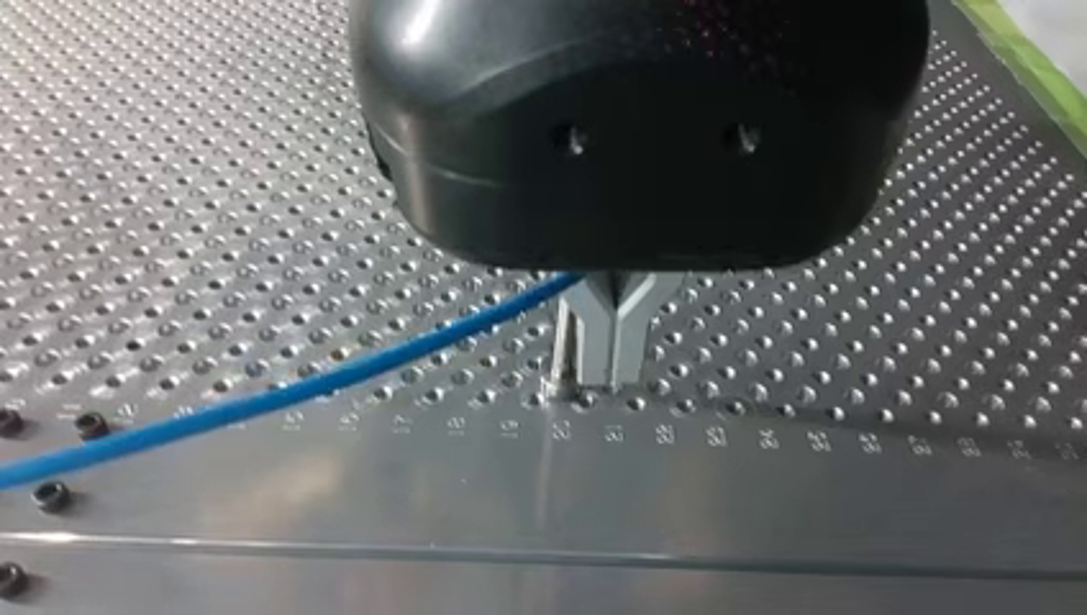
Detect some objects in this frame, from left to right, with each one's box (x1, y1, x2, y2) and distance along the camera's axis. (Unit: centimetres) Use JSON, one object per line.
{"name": "black screw", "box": [0, 561, 28, 600], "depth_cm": 23.3}
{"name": "black screw", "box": [0, 407, 23, 438], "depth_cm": 27.3}
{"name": "black screw", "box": [33, 482, 72, 512], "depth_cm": 25.3}
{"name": "black screw", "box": [74, 413, 110, 441], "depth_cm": 27.4}

